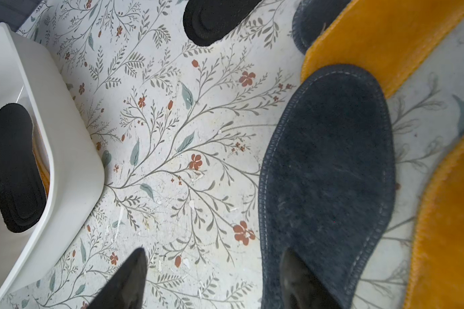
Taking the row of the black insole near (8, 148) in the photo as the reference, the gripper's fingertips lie below it.
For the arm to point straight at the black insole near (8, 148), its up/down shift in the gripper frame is 9.9cm down.
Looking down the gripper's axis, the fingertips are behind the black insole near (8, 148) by 25.5cm.
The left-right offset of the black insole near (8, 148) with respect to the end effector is 34.3cm left.
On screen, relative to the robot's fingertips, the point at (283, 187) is higher.
